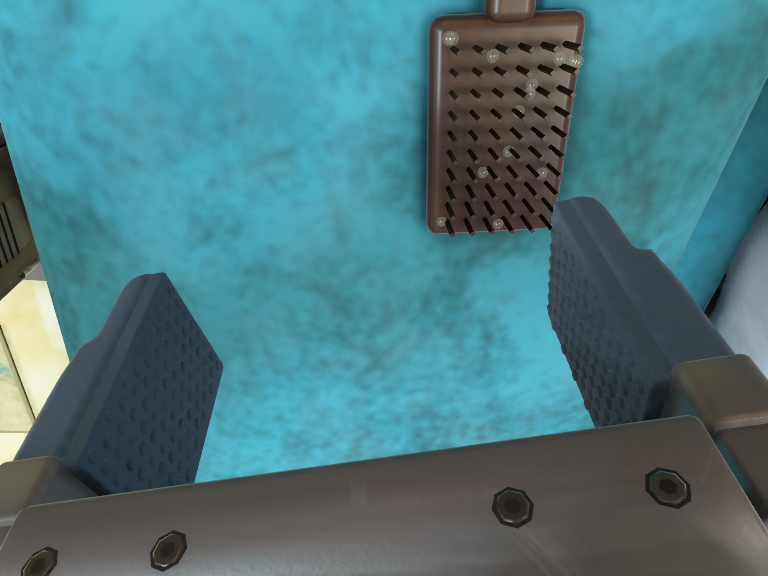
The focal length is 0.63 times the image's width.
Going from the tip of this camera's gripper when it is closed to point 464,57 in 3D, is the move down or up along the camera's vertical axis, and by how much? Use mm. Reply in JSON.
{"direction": "up", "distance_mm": 104}

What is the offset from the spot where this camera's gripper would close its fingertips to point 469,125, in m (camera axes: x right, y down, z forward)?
(0.045, -0.079, 0.105)

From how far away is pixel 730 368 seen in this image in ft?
0.238

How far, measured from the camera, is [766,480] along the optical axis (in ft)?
0.204

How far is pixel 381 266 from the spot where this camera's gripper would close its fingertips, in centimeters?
15.8

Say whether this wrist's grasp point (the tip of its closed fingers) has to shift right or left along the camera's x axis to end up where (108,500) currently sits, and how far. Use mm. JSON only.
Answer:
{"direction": "left", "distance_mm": 34}

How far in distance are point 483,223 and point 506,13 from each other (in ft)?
0.321

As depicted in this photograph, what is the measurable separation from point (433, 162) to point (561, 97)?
6.6 centimetres

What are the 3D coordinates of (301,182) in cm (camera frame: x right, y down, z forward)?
(-4.3, -5.5, 25.9)

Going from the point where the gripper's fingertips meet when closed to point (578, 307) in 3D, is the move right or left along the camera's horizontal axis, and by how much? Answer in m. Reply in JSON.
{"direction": "right", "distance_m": 0.047}

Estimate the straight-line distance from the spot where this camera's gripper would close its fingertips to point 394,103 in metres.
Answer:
0.143

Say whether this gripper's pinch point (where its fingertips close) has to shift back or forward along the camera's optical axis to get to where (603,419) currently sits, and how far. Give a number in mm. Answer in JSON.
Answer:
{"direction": "back", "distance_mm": 29}

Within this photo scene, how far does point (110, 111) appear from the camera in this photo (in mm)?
237

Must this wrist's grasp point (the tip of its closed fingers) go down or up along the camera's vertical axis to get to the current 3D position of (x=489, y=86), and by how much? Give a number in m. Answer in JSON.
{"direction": "up", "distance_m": 0.094}

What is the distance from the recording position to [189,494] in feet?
0.222

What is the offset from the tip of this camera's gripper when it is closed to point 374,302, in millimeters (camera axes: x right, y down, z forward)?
(-2, 7, 170)

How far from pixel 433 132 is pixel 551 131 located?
5.7 cm

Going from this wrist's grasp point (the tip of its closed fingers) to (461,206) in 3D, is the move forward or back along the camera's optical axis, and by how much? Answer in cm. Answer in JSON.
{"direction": "forward", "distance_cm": 12.6}

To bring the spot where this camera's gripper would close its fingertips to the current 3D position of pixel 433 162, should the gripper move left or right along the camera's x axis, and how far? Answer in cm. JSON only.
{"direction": "right", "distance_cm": 2.9}

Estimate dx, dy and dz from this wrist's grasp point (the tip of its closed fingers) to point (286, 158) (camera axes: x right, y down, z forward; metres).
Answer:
(-0.045, -0.067, 0.120)
